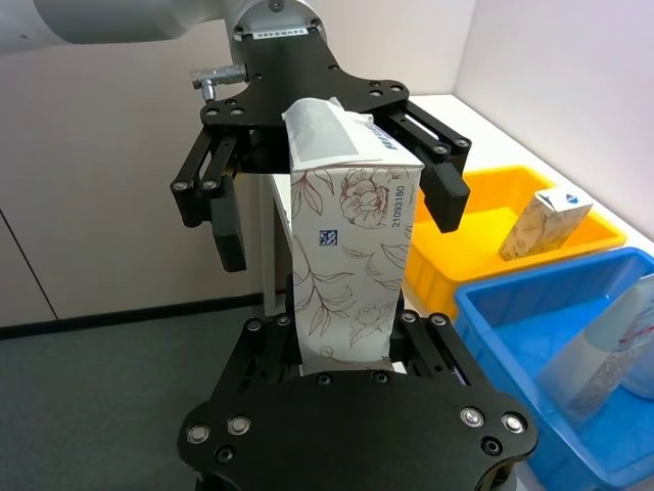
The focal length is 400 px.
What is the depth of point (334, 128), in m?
0.132
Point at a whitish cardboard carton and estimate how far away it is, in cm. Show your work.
Position in the image: (355, 179)
Endpoints: (294, 236), (411, 229)
Span in pixels = sqrt((411 - 294)^2 + (236 - 229)^2) = 117 px
True span: about 3.5 cm
Depth = focal length * true span / span in pixels = 400 * 3.5 / 117 = 12.0 cm
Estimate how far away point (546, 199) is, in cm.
42.7
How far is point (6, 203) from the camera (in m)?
0.904
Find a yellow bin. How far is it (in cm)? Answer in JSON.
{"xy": [468, 255], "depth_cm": 51.8}
